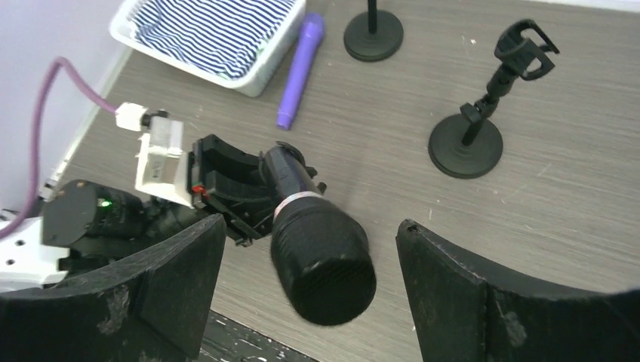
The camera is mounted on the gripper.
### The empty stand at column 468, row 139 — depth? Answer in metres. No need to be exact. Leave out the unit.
0.49

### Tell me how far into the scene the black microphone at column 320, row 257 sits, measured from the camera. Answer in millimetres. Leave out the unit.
124

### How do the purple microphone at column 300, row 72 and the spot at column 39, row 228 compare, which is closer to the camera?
spot at column 39, row 228

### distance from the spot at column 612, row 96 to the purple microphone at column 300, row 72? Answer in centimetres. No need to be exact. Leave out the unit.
51

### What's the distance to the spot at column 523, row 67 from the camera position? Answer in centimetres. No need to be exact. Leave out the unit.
31

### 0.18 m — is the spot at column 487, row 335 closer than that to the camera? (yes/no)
yes

